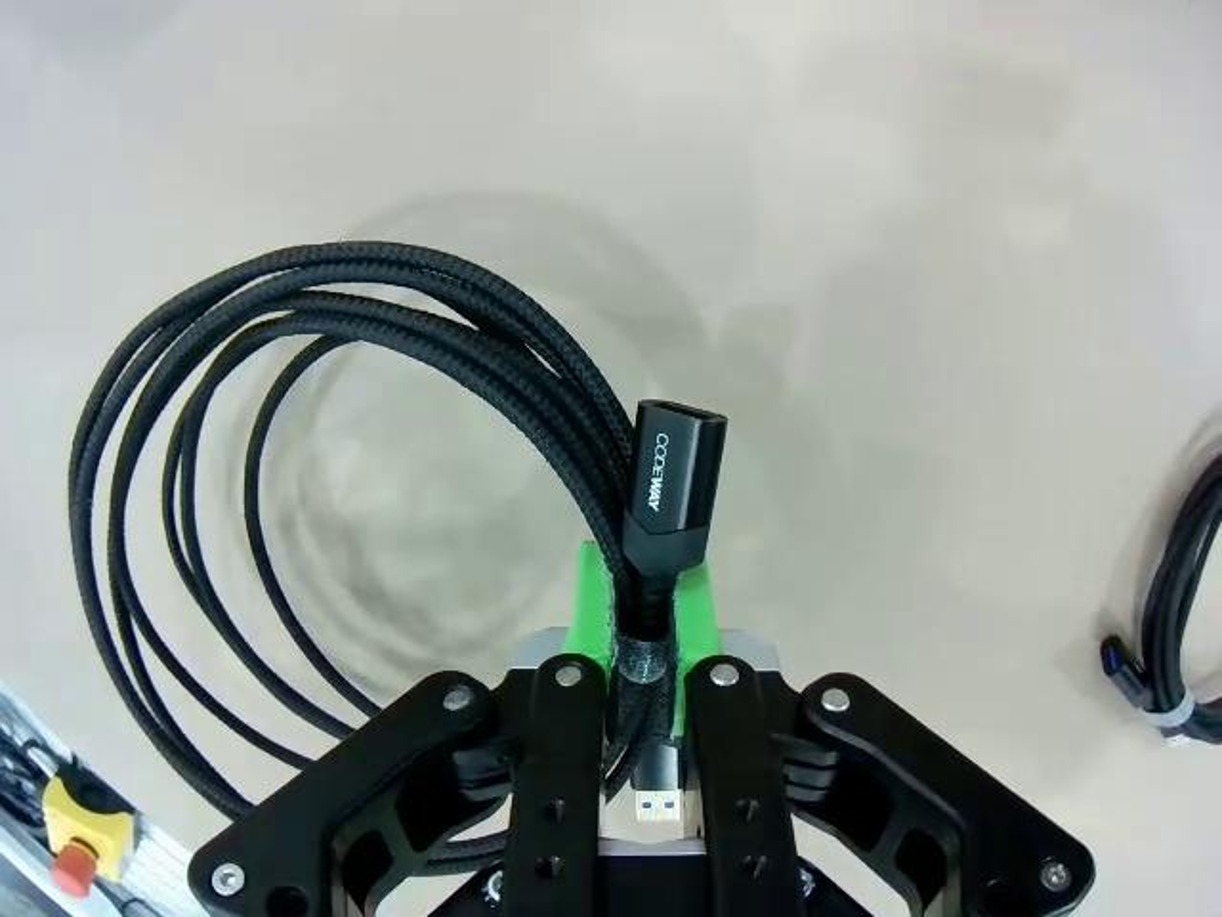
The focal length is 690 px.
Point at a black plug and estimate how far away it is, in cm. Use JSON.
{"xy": [671, 476], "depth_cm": 13.1}
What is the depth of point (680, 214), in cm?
17.2
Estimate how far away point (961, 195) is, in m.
0.167
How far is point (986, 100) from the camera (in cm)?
15.8
